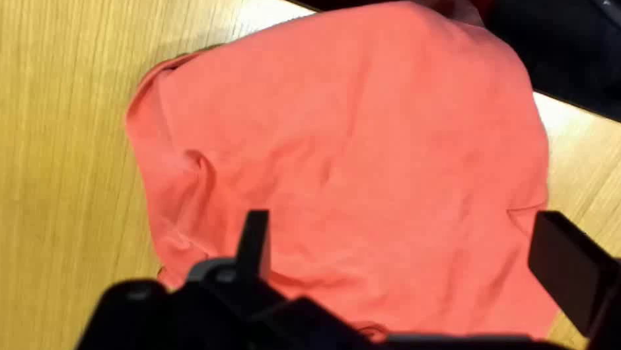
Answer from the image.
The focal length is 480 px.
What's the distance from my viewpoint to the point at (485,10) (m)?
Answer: approximately 1.215 m
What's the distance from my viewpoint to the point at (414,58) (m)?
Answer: approximately 0.505 m
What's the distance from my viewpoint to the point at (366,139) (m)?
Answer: approximately 0.559 m
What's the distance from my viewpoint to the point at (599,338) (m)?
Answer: approximately 0.088 m
